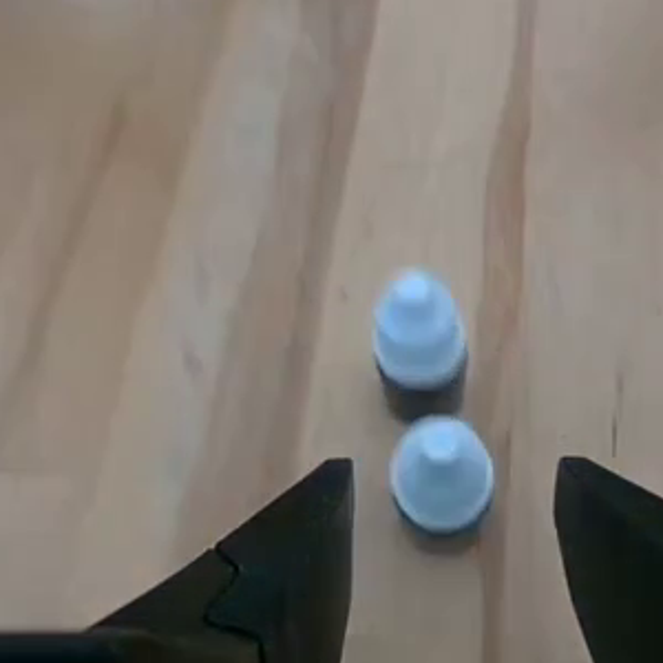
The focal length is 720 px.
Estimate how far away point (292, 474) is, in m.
0.159
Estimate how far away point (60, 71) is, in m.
0.218
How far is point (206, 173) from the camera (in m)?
0.196
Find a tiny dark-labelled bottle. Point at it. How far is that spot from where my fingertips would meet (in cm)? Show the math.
Where the fingertips would meet: at (453, 486), depth ≈ 10.9 cm
Tiny dark-labelled bottle: at (416, 339), depth ≈ 12.9 cm
Forward = object depth - fingertip depth = 12.9 - 10.9 = 2.0 cm
Right of the fingertips ≈ -0.5 cm
Down from the fingertips ≈ -2.3 cm
Straight-line distance = √(forward² + right² + down²) = √(2.0² + (-0.5)² + (-2.3)²) = 3.1 cm
